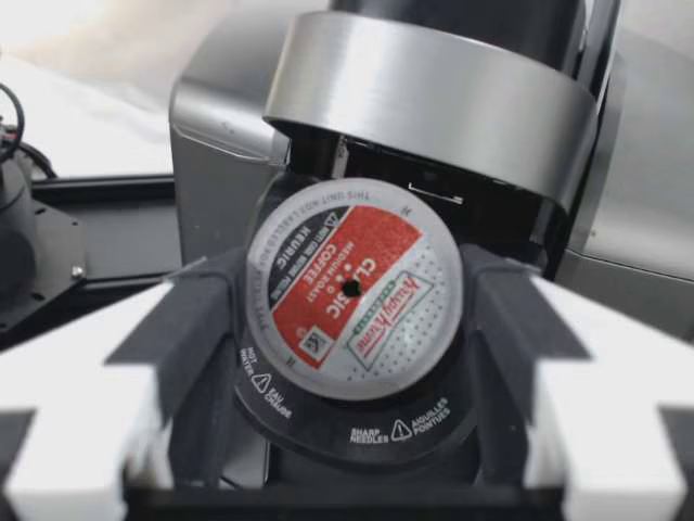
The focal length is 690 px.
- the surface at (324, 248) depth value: 5 in
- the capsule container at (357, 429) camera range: 8 in
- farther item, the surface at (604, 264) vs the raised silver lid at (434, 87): the surface at (604, 264)
